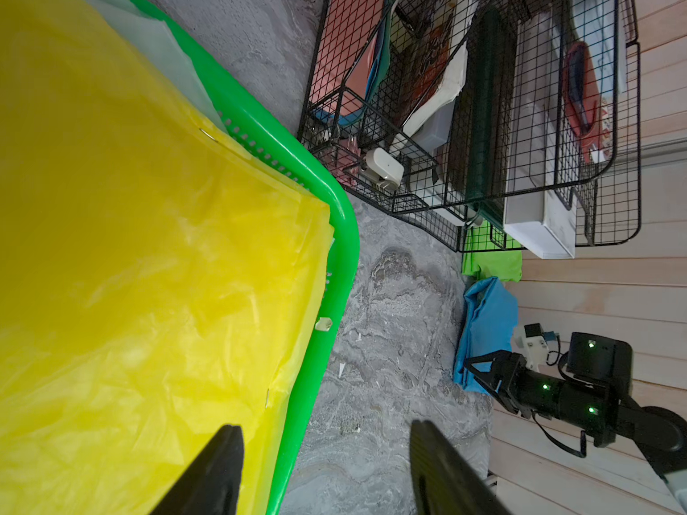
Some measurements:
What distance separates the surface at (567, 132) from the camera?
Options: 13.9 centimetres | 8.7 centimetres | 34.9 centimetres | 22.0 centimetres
34.9 centimetres
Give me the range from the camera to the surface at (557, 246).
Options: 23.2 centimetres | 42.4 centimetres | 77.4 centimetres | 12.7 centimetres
42.4 centimetres
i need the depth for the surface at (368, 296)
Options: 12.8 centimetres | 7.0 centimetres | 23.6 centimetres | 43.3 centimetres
43.3 centimetres
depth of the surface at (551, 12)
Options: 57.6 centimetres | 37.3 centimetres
37.3 centimetres
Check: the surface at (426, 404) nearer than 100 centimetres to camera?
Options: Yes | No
Yes
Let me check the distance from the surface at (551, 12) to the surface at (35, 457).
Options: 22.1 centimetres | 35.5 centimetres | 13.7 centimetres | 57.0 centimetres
57.0 centimetres
